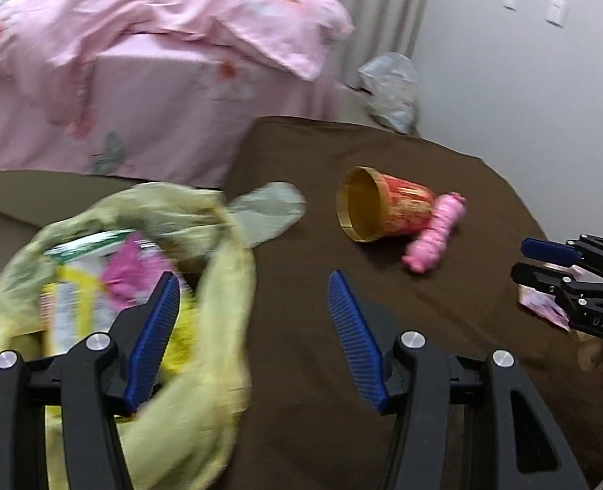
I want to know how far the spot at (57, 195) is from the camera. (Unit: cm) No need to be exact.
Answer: about 63 cm
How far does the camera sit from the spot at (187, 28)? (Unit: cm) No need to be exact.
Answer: about 41 cm
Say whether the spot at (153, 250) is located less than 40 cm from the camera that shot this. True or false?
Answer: true
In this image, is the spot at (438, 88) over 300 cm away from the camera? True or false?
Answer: false
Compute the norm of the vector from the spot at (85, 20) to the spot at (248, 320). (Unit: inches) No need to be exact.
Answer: about 22 in
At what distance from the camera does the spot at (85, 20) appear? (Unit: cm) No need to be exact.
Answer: about 36 cm
